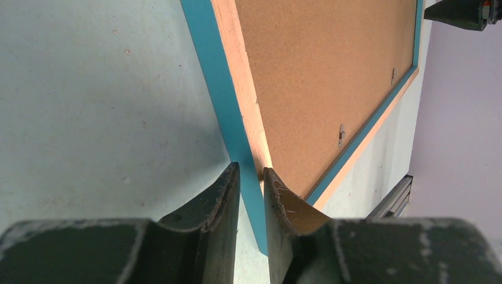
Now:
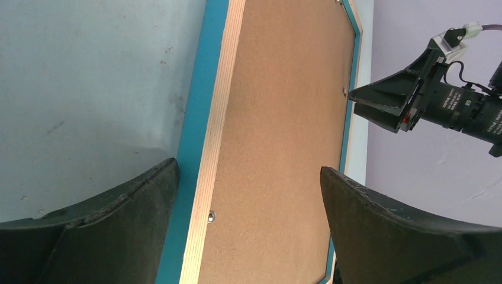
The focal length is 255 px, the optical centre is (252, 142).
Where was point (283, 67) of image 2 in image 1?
out of view
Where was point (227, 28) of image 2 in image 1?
out of view
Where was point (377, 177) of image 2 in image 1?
[423, 153]
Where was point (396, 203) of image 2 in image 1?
on the gripper
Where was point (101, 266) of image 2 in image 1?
on the gripper
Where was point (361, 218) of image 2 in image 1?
on the gripper
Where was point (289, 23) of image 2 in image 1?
out of view
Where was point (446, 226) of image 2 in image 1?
on the gripper
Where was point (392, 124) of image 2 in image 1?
moved
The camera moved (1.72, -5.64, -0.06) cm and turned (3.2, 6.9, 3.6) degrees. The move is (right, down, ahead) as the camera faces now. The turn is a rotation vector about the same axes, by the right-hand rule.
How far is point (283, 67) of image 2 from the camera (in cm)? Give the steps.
Same point in image 1: out of view, so can't triangulate
Depth ≈ 24.0 cm
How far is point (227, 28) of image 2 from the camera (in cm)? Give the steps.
Same point in image 1: out of view, so can't triangulate
Depth ≈ 15.3 cm
